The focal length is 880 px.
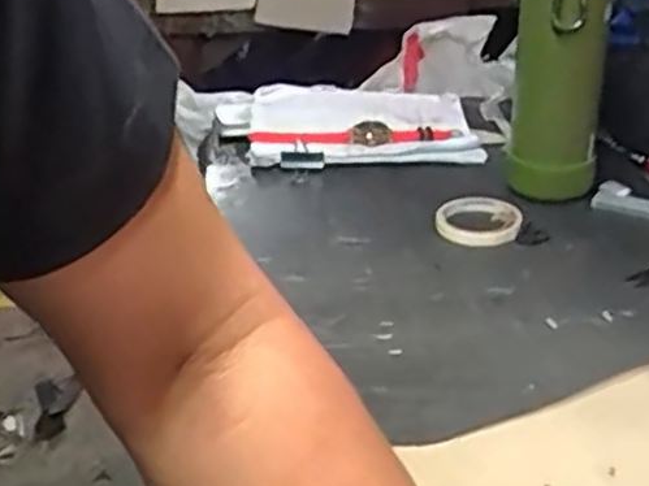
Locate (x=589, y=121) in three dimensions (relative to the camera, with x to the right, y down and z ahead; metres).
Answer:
(0.291, -0.133, 0.956)

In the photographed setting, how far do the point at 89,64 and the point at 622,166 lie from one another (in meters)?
0.927

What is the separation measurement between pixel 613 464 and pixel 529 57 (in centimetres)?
53.0

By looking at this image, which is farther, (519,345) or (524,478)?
(519,345)

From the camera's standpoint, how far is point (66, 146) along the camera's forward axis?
25.1cm

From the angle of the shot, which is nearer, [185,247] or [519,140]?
[185,247]

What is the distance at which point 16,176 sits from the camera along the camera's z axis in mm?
245

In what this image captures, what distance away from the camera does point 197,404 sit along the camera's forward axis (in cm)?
29.9

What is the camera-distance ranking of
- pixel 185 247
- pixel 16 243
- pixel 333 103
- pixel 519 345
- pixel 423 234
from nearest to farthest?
pixel 16 243, pixel 185 247, pixel 519 345, pixel 423 234, pixel 333 103

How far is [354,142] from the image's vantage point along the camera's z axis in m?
1.123

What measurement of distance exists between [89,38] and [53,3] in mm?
14

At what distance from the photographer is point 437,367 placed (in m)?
0.671

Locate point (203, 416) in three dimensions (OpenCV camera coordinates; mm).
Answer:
(-41, 59, 298)

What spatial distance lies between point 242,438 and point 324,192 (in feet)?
2.487

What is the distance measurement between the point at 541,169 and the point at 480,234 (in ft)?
0.514

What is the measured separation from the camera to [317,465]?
28.8 cm

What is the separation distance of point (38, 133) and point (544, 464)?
40.1 centimetres

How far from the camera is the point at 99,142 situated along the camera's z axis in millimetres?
257

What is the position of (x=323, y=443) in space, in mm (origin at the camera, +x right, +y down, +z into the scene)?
(0, 67, 291)

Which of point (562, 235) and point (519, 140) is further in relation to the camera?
point (519, 140)

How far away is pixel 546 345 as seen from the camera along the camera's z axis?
0.718 meters

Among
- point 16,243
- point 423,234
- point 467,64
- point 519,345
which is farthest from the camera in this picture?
point 467,64

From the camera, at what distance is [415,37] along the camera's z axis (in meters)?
1.788
